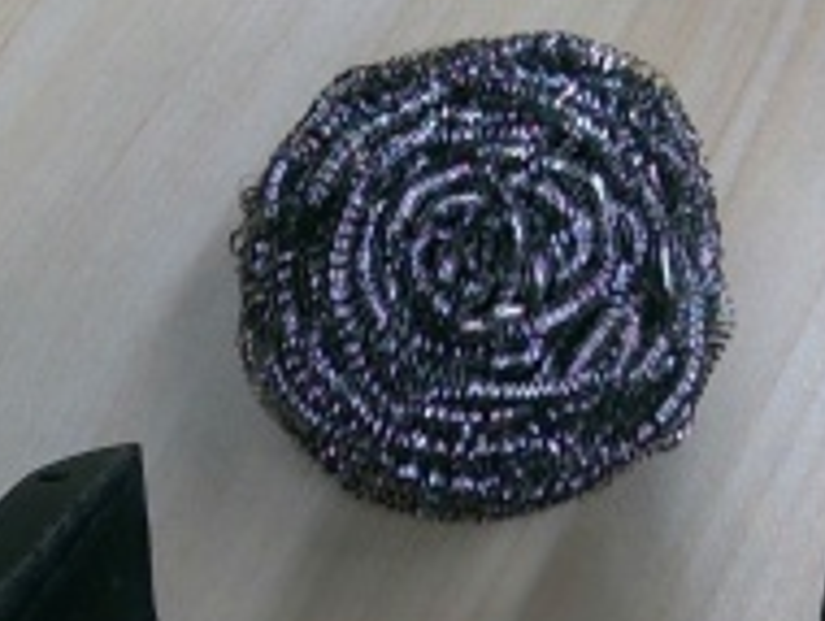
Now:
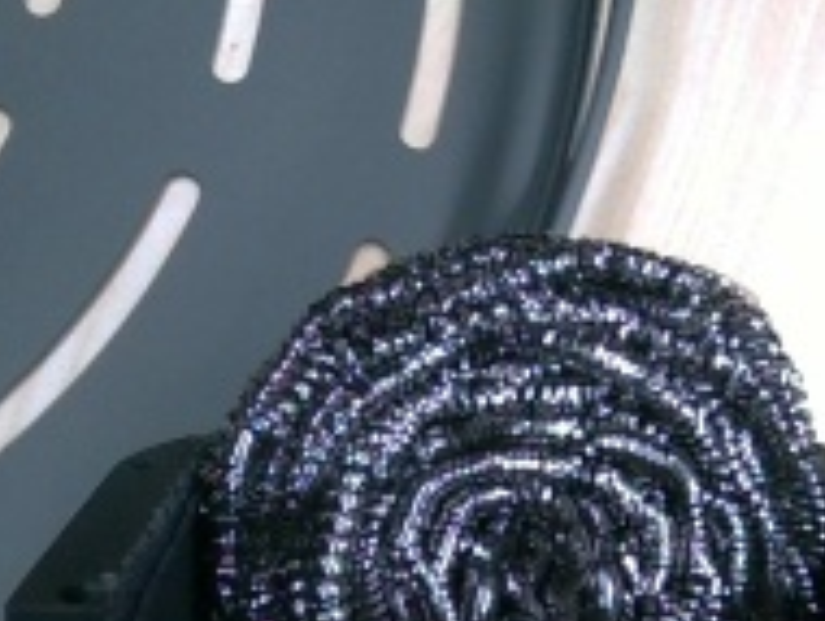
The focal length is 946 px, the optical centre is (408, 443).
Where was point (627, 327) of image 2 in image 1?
moved
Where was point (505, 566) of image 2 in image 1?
moved
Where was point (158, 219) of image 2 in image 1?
out of view
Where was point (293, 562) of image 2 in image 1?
moved
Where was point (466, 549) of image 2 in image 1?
moved
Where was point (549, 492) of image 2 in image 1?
moved
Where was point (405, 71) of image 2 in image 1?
out of view
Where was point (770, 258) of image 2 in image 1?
out of view
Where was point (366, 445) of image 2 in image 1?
moved
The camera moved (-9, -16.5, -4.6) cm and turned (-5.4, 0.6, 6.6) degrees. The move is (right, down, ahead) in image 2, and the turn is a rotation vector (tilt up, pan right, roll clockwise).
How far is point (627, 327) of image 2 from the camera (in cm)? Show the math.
Match in image 1: it moved, so can't triangulate
Depth by eye ≈ 8.2 cm
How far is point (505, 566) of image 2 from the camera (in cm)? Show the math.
Match in image 1: it moved, so can't triangulate
Depth by eye ≈ 8.2 cm
